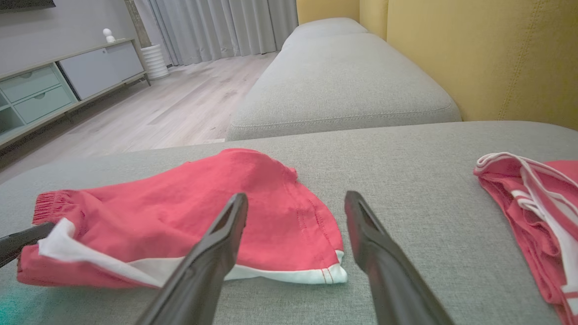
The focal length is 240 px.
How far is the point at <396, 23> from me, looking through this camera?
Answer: ~115.4 cm
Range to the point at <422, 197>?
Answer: ~23.6 cm
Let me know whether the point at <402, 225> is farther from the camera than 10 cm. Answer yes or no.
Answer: yes
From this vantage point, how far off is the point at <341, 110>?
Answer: ~54.9 cm
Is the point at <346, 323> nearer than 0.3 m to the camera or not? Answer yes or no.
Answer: yes
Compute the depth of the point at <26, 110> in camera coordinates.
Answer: ~161.5 cm
